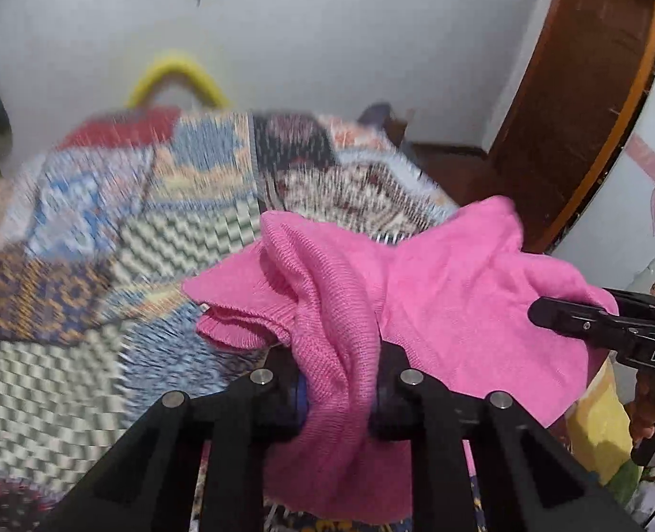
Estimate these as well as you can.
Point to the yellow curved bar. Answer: (174, 66)
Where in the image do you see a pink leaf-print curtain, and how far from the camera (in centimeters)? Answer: I don't see the pink leaf-print curtain anywhere in the frame.
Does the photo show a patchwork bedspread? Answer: Yep.
